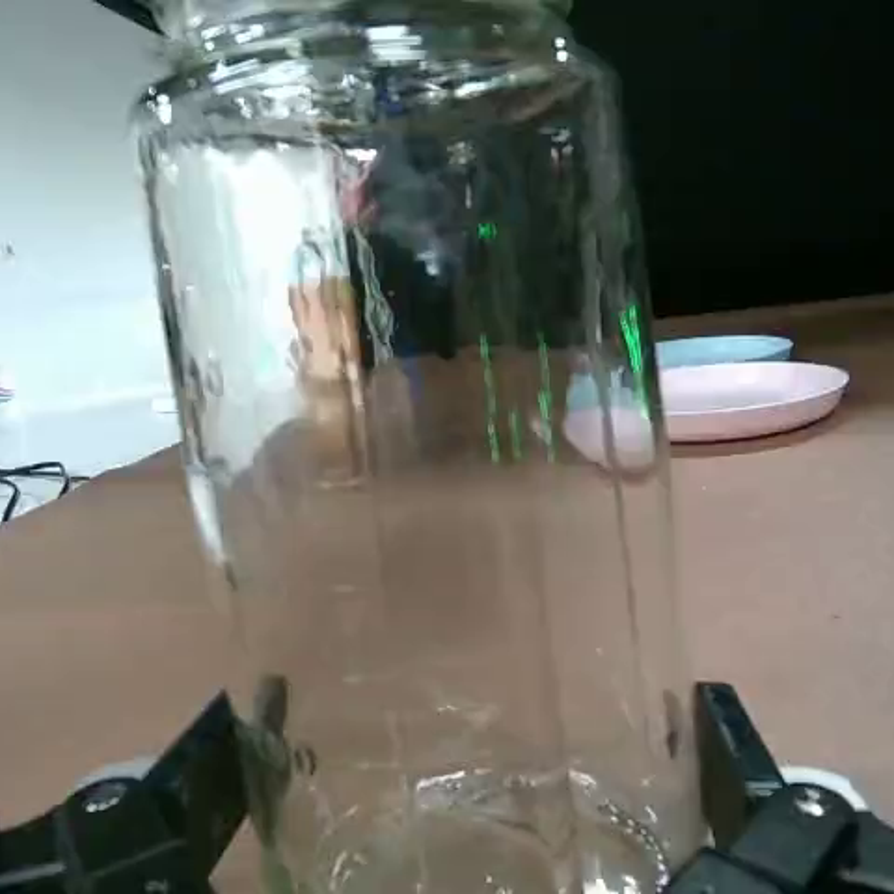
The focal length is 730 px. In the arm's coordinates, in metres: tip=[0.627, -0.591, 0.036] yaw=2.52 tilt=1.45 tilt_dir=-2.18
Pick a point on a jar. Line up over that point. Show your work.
Jar: at (395, 213)
Where the gripper would land: (510, 827)
Offset right in the image ≈ 0.004 m
Offset up in the image ≈ -0.035 m, ignoring height (the point only appears above the landing spot because of the viewpoint)
Image right, in the arm's axes = (cos(yaw), sin(yaw)) = (cos(2.52), sin(2.52)) = (-0.813, 0.582)
Image up, in the arm's axes = (-sin(yaw), cos(yaw)) = (-0.582, -0.813)
Move = offset right × image right + offset up × image up = 0.004 × (-0.813, 0.582) + (-0.035) × (-0.582, -0.813) = (0.017, 0.031) m
Goal = tip + move = (0.627, -0.591) + (0.017, 0.031) = (0.644, -0.560) m
Distance to move = √(0.017² + 0.031²) = 0.035 m
Already lined up (within 0.02 m)? 0.035 ≥ 0.02, so no
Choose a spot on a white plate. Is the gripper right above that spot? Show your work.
White plate: at (734, 392)
Where the gripper would land: (510, 827)
Offset right in the image ≈ 0.158 m
Offset up in the image ≈ 0.406 m
Image right, in the arm's axes = (cos(yaw), sin(yaw)) = (cos(2.52), sin(2.52)) = (-0.813, 0.582)
Image up, in the arm's axes = (-sin(yaw), cos(yaw)) = (-0.582, -0.813)
Move = offset right × image right + offset up × image up = 0.158 × (-0.813, 0.582) + 0.406 × (-0.582, -0.813) = (-0.365, -0.238) m
Goal = tip + move = (0.627, -0.591) + (-0.365, -0.238) = (0.262, -0.829) m
Distance to move = √((-0.365)² + (-0.238)²) = 0.436 m
Lined up (within 0.02 m)? 0.436 ≥ 0.02, so no
